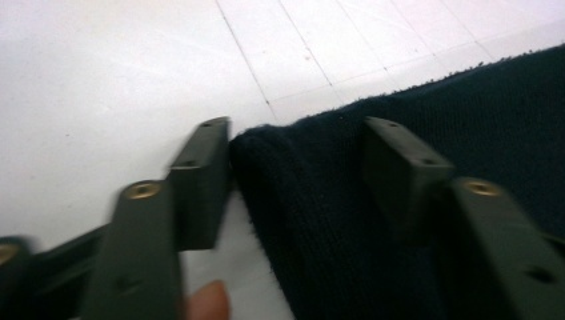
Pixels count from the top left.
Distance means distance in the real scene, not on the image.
**Question:** what is distance between the spot at pixel 139,168 and the spot at pixel 393,244
**Answer:** 3.6 inches

**Question:** Estimate the distance between the camera and the spot at pixel 327,175.
**Answer:** 3.7 inches

**Question:** how far the spot at pixel 327,175 from the spot at pixel 351,164
**Answer:** 0.4 inches

**Question:** depth of the spot at pixel 393,244
**Answer:** 3.5 inches

